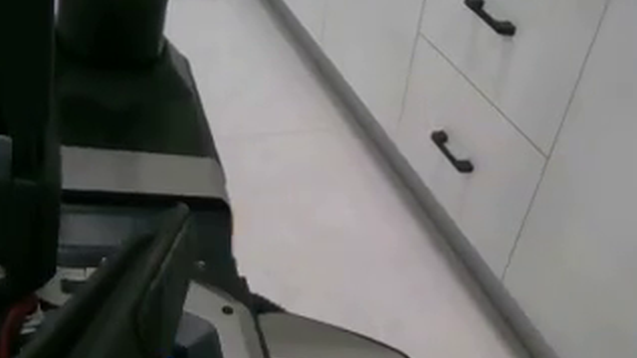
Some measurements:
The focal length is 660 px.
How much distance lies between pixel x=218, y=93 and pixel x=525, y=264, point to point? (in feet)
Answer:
2.8 ft
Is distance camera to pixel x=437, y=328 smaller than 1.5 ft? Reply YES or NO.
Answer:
NO
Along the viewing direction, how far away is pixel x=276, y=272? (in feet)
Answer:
3.5 ft
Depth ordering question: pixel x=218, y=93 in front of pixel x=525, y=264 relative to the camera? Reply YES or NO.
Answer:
NO
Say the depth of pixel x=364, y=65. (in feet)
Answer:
4.4 ft
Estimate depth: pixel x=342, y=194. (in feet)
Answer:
4.0 ft
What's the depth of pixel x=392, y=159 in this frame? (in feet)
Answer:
4.3 ft
